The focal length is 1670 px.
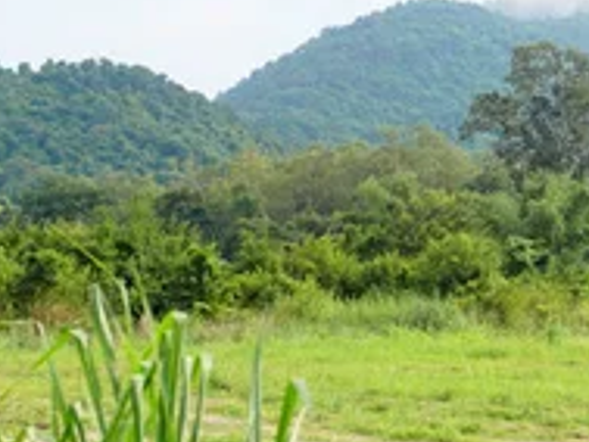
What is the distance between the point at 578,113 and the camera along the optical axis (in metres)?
57.8

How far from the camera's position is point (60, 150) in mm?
68213

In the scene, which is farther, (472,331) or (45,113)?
(45,113)

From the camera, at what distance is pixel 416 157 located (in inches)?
2312

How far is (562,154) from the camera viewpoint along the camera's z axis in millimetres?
57946

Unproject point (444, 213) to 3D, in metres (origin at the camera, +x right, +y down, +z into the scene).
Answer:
(3.14, -0.16, 35.09)

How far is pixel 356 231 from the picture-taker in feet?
103

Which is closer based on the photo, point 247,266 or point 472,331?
point 472,331

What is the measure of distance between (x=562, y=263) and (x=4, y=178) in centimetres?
3737

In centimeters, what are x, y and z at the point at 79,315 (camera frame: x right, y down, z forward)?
(-259, 115, 2098)

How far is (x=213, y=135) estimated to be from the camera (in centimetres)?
7770

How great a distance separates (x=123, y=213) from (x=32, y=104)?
2935 centimetres

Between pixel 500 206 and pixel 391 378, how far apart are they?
25663 mm

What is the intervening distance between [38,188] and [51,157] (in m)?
14.9

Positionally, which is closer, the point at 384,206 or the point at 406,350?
the point at 406,350

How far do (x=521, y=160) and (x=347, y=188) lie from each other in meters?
7.39

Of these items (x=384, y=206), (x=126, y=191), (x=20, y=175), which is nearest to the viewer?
(x=384, y=206)

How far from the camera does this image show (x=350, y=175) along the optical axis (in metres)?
55.6

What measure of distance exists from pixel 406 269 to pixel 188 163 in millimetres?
43462

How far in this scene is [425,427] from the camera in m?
9.72

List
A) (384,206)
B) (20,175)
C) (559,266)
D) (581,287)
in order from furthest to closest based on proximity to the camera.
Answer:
(20,175), (384,206), (559,266), (581,287)

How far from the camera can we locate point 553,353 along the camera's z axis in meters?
15.7

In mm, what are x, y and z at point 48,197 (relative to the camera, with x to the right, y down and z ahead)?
(-7060, -706, 49725)
